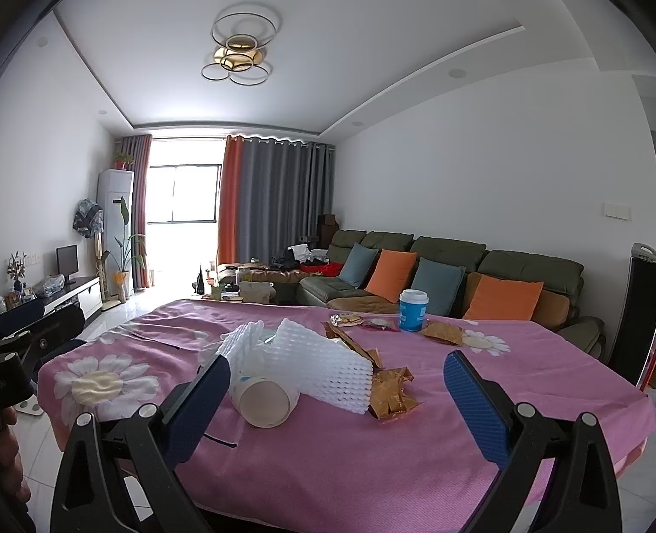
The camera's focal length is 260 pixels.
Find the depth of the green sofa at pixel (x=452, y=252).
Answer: I'd say 1.83 meters.
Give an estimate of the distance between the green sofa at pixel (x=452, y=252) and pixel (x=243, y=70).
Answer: Close to 2.43 meters.
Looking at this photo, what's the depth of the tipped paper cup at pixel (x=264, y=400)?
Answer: Approximately 0.22 meters.
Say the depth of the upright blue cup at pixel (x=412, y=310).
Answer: Roughly 0.50 meters.
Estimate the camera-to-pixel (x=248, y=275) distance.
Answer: 2.12 meters from the camera.
